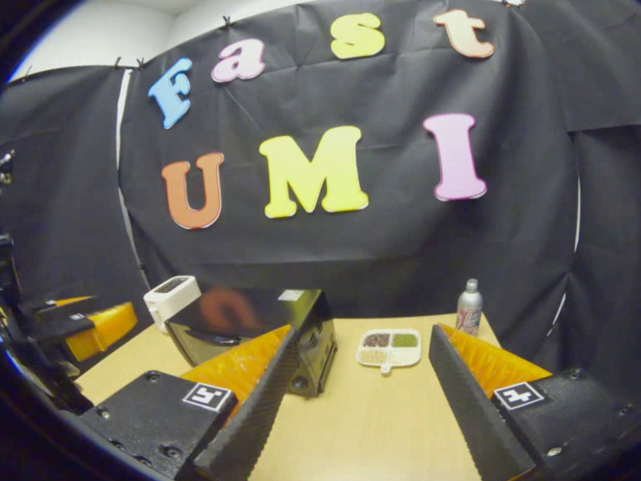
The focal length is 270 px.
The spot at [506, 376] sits 74 mm from the camera.
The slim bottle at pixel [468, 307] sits 552 mm from the camera.
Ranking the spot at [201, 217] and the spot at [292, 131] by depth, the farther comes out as the spot at [201, 217].
